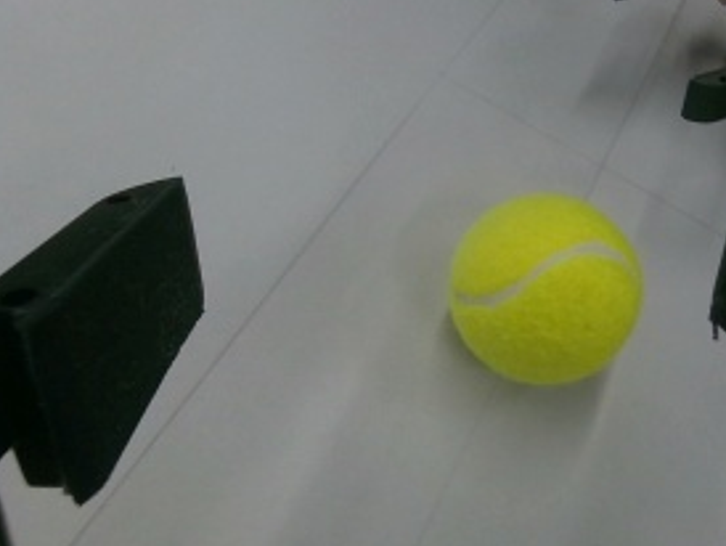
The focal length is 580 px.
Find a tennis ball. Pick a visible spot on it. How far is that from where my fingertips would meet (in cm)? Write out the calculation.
Where the fingertips would meet: pixel (446, 229), depth ≈ 10.8 cm
Tennis ball: pixel (547, 276), depth ≈ 17.5 cm
Ahead = object depth - fingertip depth = 17.5 - 10.8 = 6.7 cm
Right of the fingertips ≈ 3.4 cm
Down from the fingertips ≈ 1.1 cm
Straight-line distance = √(ahead² + right² + down²) = √(6.7² + 3.4² + 1.1²) = 7.6 cm
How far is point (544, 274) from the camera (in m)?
0.176
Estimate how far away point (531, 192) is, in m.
0.270
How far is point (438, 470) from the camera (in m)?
0.201
